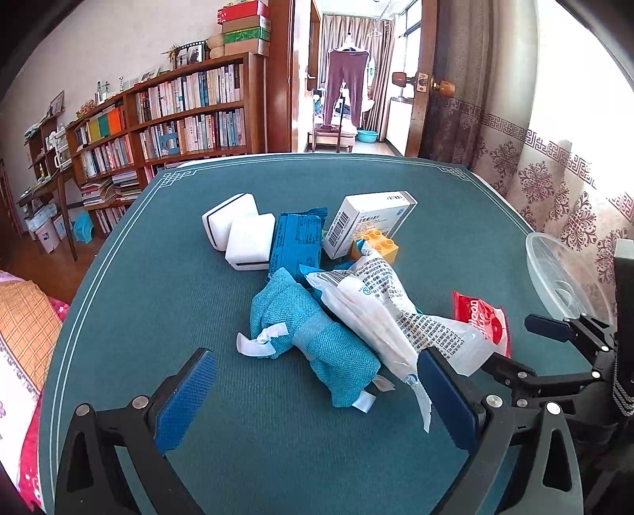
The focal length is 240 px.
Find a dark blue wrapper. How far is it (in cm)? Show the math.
Pixel: (297, 246)
Edges: (272, 239), (321, 246)
Size in pixels = sqrt((321 - 272)^2 + (246 - 239)^2) = 49 px
Physical size ≈ 4.9 cm
Depth = focal length * physical size / size in pixels = 240 * 4.9 / 49 = 24.0 cm
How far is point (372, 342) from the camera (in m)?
0.151
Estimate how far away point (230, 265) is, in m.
0.253
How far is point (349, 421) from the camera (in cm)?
15.1
